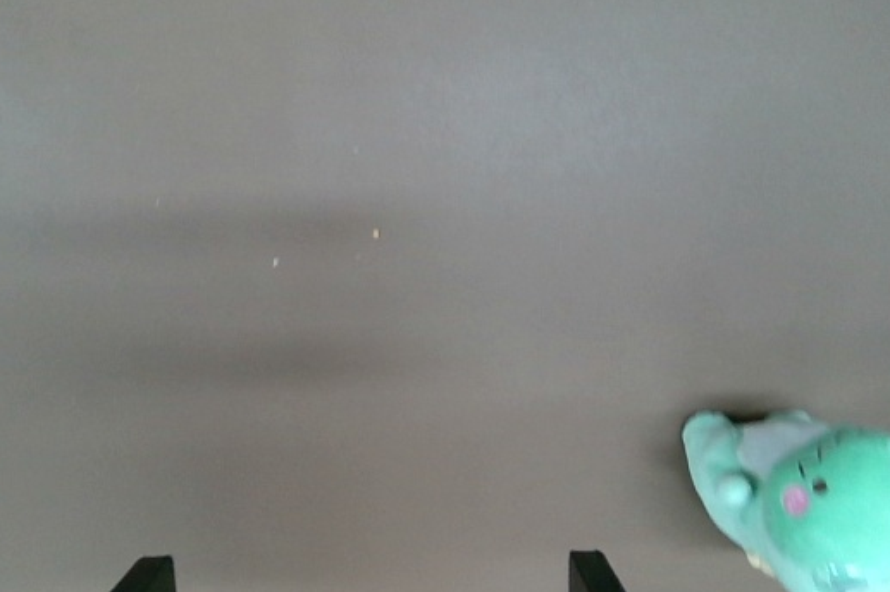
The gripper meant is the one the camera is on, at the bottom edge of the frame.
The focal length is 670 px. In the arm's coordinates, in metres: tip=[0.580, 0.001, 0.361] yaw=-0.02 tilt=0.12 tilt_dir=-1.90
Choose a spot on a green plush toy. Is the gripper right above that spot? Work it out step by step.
Green plush toy: pixel (834, 524)
Where the gripper would land: (415, 295)
Offset right in the picture ≈ 0.244 m
Offset up in the picture ≈ -0.106 m
Picture right, in the arm's axes = (cos(yaw), sin(yaw)) = (cos(-0.02), sin(-0.02)) = (1.000, -0.020)
Picture up, in the arm's axes = (-sin(yaw), cos(yaw)) = (0.020, 1.000)
Move = offset right × picture right + offset up × picture up = 0.244 × (1.000, -0.020) + (-0.106) × (0.020, 1.000) = (0.242, -0.111) m
New position = tip + move = (0.580, 0.001) + (0.242, -0.111) = (0.822, -0.110) m
Distance to move = √(0.242² + (-0.111)²) = 0.266 m
Lined up (within 0.02 m)? 0.266 ≥ 0.02, so no
